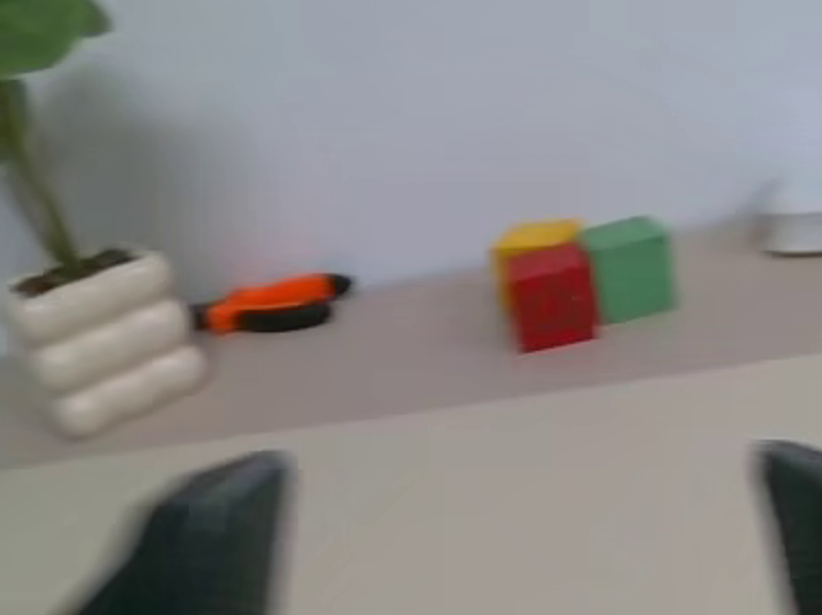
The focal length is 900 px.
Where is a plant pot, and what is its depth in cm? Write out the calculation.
Pixel: (108, 347)
Edges: (28, 370), (185, 307)
Apparent size = √((185 − 28)² + (370 − 307)²) = 169 px
Actual size ≈ 8.7 cm
Depth = focal length × actual size / apparent size = 900 × 8.7 / 169 = 46.3 cm
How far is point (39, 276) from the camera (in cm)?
49.9
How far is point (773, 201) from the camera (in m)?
0.476
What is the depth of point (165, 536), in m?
0.076
